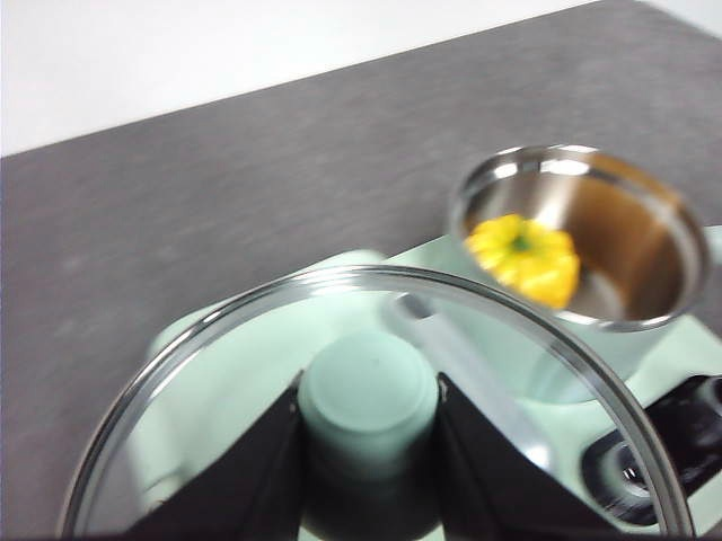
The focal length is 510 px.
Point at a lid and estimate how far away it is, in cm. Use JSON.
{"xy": [352, 374], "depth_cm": 10.6}
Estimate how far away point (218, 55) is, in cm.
60.6
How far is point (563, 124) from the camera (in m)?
0.64
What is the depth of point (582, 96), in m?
0.69
